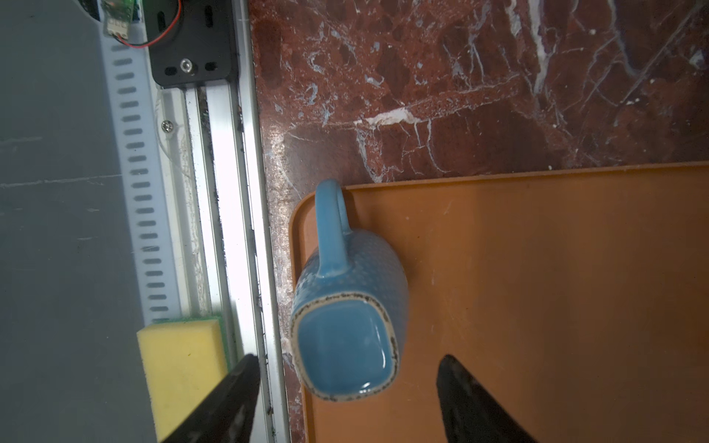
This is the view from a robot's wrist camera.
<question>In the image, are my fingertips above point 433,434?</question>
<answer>yes</answer>
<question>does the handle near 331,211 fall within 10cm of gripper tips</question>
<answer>yes</answer>
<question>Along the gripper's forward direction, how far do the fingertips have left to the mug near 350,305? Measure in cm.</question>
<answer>2.6cm</answer>
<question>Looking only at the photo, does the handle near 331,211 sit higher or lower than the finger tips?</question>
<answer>higher</answer>
